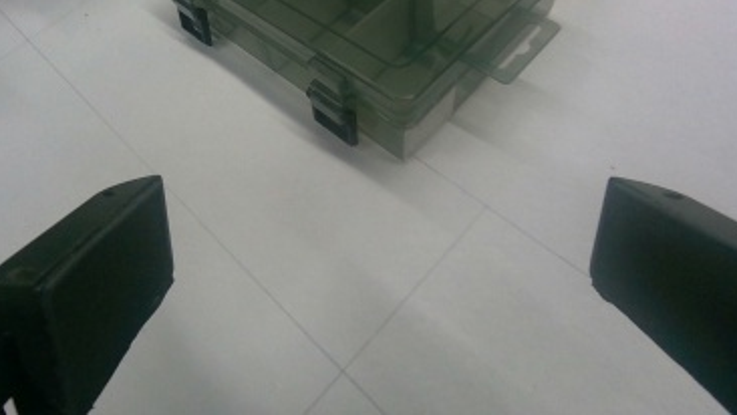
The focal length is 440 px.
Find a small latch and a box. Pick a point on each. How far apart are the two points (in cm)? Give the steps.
Small latch: at (333, 115), depth: about 21.1 cm
Box: at (387, 17), depth: about 20.1 cm
Difference in the image plane: about 5.1 cm
Depth difference = 21.1 - 20.1 = 1.0 cm
Total distance = sqrt(difference in the image plane^2 + depth difference^2) = sqrt(5.1^2 + 1.0^2) = 5.2 cm
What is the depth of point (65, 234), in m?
0.07
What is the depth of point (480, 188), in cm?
20.0
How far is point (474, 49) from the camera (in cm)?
19.0
